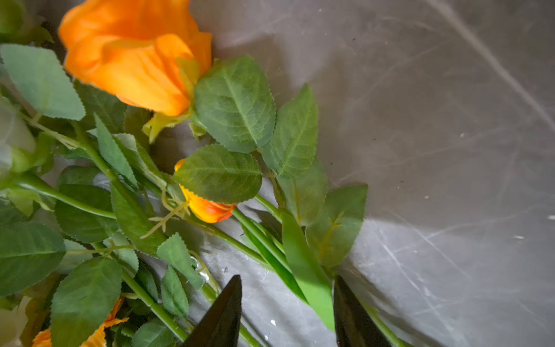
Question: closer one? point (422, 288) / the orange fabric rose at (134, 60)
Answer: the orange fabric rose at (134, 60)

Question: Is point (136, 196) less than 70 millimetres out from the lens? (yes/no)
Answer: no

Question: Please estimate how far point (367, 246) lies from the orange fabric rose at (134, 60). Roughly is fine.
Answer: roughly 156 millimetres

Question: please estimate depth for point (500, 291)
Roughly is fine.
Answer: roughly 111 millimetres

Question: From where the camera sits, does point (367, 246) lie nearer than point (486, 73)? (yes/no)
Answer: no

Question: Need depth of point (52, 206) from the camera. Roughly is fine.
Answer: roughly 147 millimetres

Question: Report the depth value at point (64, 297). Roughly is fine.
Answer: roughly 133 millimetres

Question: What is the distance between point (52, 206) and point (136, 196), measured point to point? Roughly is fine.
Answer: roughly 65 millimetres

